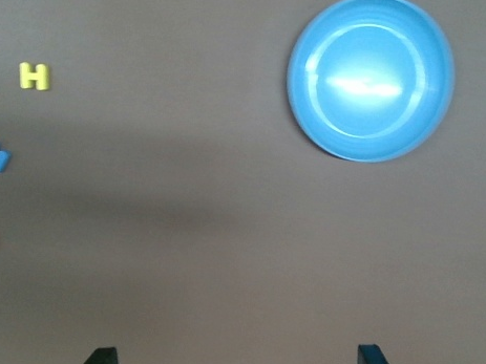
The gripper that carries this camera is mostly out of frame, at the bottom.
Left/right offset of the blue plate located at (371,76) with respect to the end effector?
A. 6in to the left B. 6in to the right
B
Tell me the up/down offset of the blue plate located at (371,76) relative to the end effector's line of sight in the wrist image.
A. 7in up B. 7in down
A
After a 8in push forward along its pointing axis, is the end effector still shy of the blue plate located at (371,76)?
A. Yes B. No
A
